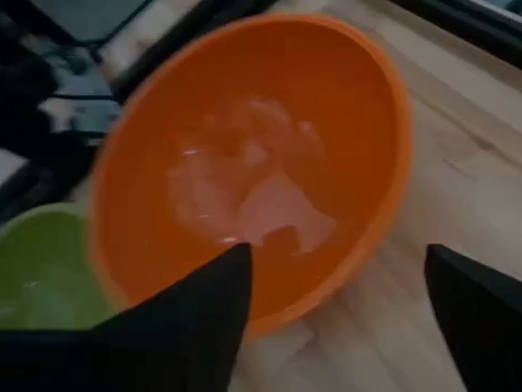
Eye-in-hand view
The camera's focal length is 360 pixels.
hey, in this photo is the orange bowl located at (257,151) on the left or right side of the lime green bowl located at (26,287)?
Right.
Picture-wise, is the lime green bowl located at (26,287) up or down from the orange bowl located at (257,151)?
Down.
